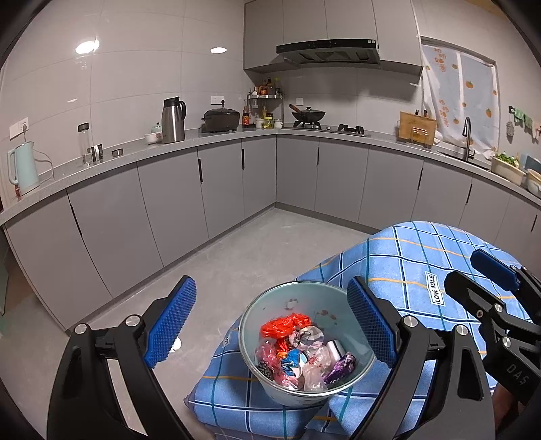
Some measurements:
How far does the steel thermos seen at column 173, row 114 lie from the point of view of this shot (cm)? 92 cm
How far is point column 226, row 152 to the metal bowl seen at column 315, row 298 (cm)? 118 cm
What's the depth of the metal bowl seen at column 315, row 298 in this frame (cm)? 38 cm
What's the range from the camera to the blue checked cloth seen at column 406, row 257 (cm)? 39 cm
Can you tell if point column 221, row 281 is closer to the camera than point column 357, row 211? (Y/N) Y
